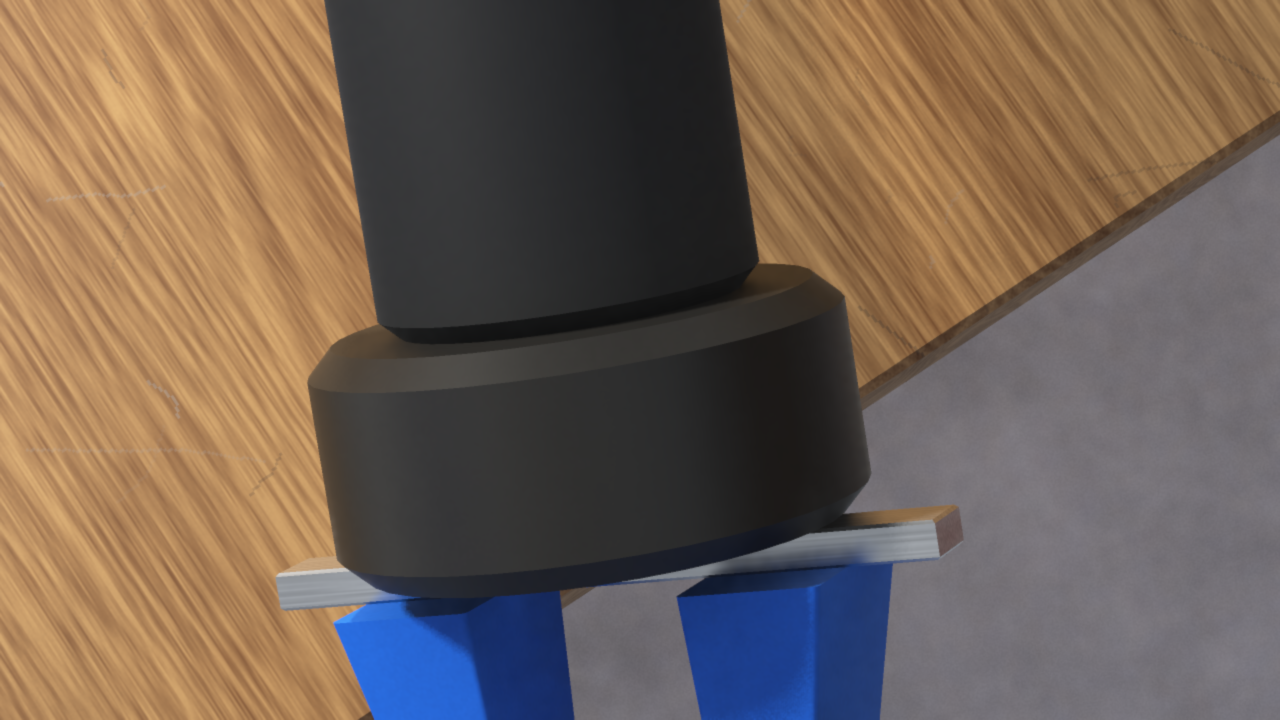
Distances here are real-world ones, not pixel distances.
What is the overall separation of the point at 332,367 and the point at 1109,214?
352mm

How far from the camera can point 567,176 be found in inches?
24.05

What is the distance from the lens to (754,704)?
625mm

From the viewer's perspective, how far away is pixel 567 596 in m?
0.946

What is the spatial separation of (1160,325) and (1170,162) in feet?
2.417

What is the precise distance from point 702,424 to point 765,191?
346mm

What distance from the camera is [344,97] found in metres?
0.630

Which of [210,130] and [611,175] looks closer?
[611,175]

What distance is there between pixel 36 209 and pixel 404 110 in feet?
1.144

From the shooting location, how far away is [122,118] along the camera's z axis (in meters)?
0.953

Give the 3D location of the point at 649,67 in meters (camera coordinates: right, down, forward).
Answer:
(0.001, -0.042, 0.614)

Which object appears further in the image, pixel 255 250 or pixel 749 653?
pixel 255 250

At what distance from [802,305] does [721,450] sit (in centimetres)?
2.8

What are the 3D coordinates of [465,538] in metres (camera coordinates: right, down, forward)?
(-0.025, 0.025, 0.610)

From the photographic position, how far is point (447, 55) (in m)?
0.610

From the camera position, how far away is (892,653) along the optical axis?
5.453 feet

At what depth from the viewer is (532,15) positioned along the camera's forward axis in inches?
23.93

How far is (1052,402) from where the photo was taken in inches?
65.99

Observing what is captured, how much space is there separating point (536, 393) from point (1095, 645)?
1.081m

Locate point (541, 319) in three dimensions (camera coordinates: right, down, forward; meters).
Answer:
(-0.014, -0.006, 0.614)
